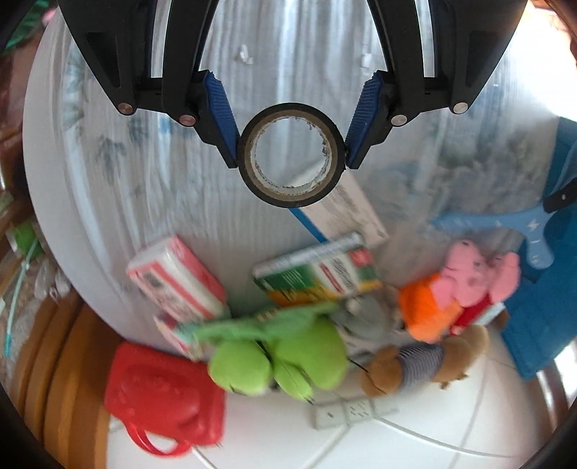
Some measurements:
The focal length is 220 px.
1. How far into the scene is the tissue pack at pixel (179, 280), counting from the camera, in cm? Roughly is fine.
22 centimeters
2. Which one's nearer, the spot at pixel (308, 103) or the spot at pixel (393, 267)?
The spot at pixel (308, 103)
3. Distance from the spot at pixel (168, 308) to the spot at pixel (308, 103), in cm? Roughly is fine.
30 centimeters
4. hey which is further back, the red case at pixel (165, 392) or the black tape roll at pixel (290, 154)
The red case
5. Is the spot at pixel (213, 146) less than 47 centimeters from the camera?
Yes
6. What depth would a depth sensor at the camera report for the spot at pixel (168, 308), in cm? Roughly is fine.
25 centimeters
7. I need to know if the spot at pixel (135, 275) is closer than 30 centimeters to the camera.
Yes
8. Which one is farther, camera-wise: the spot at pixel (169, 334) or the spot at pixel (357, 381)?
The spot at pixel (357, 381)
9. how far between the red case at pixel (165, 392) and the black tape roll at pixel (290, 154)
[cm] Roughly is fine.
53 centimeters
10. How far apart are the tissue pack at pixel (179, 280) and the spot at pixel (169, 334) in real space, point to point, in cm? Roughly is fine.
15 centimeters
